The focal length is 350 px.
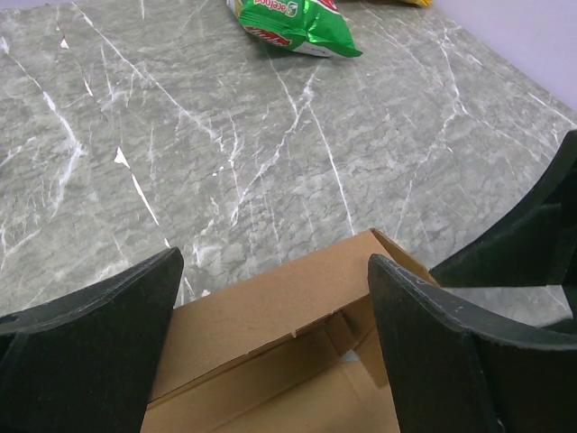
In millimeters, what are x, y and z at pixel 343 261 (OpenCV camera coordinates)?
(26, 20, 164)

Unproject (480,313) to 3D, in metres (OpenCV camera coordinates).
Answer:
(0.047, 0.023, 0.085)

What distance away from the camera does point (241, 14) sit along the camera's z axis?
1.205 ft

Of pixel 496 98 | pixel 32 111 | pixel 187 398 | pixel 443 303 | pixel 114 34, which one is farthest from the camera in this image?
pixel 496 98

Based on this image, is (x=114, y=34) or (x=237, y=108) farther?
(x=114, y=34)

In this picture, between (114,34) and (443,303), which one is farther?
(114,34)

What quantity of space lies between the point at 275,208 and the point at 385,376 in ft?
0.55

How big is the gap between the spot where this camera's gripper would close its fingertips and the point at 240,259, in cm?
15.6

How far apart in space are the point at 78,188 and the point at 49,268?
7.7cm

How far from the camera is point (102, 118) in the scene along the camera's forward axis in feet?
1.18

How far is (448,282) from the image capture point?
0.773ft

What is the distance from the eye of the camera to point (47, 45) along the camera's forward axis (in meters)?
0.41

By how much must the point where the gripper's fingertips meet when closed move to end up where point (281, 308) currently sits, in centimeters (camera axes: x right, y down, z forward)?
(0.4, 2.0, -0.1)

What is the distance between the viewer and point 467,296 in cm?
31.6

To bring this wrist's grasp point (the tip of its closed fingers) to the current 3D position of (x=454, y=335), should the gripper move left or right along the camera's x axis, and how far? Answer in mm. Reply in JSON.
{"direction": "right", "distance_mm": 41}

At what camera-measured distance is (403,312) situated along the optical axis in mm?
105

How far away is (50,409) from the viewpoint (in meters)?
0.07

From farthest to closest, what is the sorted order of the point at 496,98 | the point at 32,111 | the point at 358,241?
the point at 496,98, the point at 32,111, the point at 358,241

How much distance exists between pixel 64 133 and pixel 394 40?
47.5 cm

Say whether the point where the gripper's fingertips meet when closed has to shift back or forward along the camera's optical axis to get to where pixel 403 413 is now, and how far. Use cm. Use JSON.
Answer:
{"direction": "back", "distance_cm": 4.5}

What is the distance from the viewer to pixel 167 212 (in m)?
0.31

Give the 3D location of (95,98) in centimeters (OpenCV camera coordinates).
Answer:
(-20.5, -12.8, 37.3)

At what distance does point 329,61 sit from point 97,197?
344mm

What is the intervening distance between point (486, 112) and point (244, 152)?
0.34m

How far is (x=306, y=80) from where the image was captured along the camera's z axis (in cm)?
44.9

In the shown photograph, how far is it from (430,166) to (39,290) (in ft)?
1.29

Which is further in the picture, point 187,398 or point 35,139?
point 35,139
